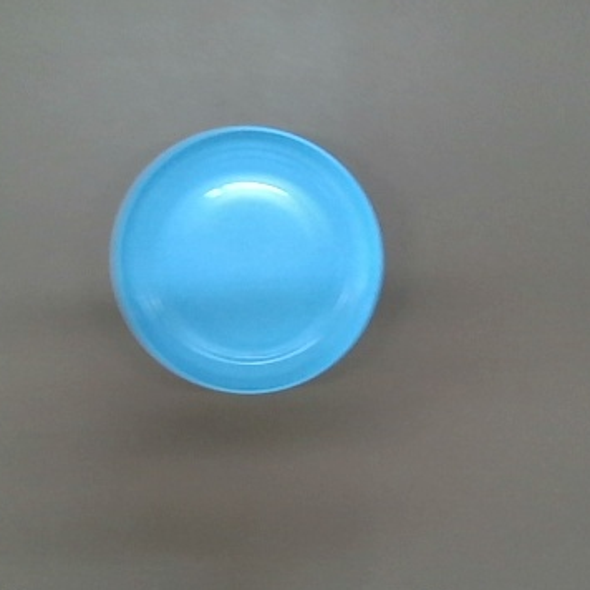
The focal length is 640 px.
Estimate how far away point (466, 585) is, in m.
0.590
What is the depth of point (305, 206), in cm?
48.0
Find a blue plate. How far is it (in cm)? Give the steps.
Pixel: (251, 257)
Edge pixels: (151, 164), (342, 355)
Span in the image = sqrt((342 - 151)^2 + (355 - 164)^2) = 270 px
Physical span: about 19.8 cm
Distance from the camera = focal length * physical span / span in the image = 640 * 19.8 / 270 = 46.9 cm
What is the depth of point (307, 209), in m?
0.481
